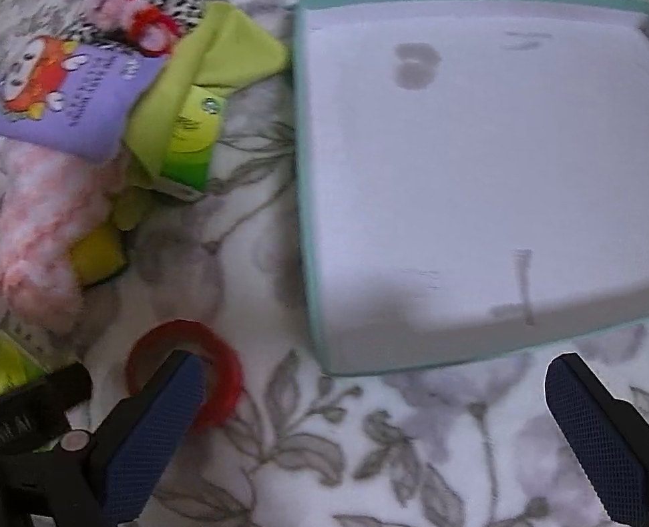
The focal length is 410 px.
How far from the camera would you say pixel (543, 1) is?
A. 22 centimetres B. 14 centimetres C. 33 centimetres
A
What is the depth value of pixel (71, 157)?
A. 26 centimetres B. 15 centimetres C. 9 centimetres D. 45 centimetres
B
Pixel (175, 325) and pixel (442, 466): which one is nearer to the camera?
A. pixel (442, 466) B. pixel (175, 325)
A
What is the depth value of pixel (264, 424)?
A. 17 centimetres B. 36 centimetres
A
Has pixel (73, 86) got more than 30 centimetres of space between it and the camera?
A. No B. Yes
A
What's the depth to pixel (455, 525)?
A. 5 centimetres B. 25 centimetres C. 15 centimetres D. 8 centimetres
C
What is the true 3D distance from pixel (543, 1) to pixel (442, 466)?
A. 30 centimetres B. 7 centimetres C. 14 centimetres
A
